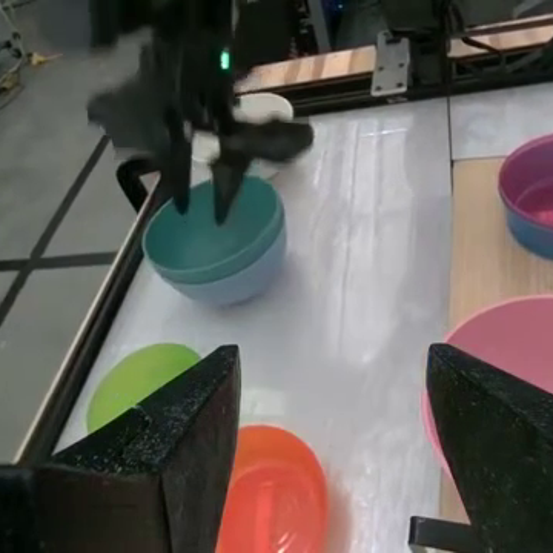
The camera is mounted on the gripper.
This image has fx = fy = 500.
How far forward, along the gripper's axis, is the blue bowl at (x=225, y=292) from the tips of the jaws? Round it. 13 inches.
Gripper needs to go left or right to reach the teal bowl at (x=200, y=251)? Left.
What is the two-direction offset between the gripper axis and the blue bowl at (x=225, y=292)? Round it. 3 inches left, 5 inches down.
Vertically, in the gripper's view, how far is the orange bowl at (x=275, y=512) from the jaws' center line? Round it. 9 inches down.
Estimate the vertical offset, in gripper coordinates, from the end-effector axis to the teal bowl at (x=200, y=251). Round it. 4 inches down.
